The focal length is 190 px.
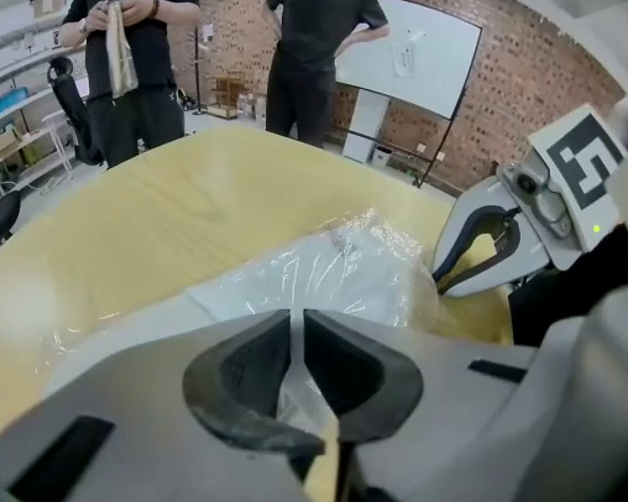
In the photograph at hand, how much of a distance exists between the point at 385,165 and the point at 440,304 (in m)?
2.323

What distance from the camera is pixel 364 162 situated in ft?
6.913

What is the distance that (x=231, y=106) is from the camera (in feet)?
7.837

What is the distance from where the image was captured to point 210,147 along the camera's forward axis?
27.3cm

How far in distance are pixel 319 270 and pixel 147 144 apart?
90.7cm

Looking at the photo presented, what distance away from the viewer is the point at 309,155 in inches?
12.25

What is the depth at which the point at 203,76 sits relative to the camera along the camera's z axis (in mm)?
2200

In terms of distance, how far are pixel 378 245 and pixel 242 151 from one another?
0.902ft

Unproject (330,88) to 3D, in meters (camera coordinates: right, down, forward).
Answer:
(0.100, -0.769, 0.693)

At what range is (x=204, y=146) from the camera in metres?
0.273

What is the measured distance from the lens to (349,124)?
211.2 centimetres

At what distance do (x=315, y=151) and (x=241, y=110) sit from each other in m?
3.161

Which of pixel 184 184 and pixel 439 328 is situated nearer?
pixel 439 328

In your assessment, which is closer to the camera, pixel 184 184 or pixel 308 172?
pixel 184 184

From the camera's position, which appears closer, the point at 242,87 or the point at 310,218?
the point at 310,218

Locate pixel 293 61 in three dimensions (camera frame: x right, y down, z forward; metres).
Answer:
(-0.070, -0.849, 0.580)

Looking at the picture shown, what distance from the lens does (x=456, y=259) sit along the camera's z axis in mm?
154
